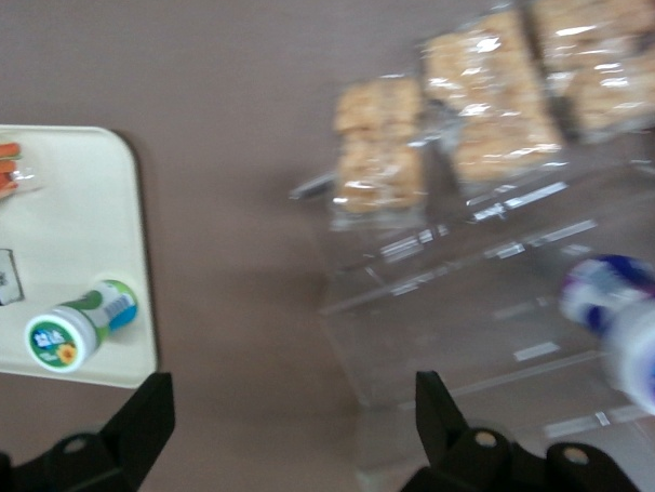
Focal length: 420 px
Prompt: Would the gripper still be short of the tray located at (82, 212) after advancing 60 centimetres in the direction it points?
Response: No

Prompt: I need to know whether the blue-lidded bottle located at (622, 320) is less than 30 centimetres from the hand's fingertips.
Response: Yes

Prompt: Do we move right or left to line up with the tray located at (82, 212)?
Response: left

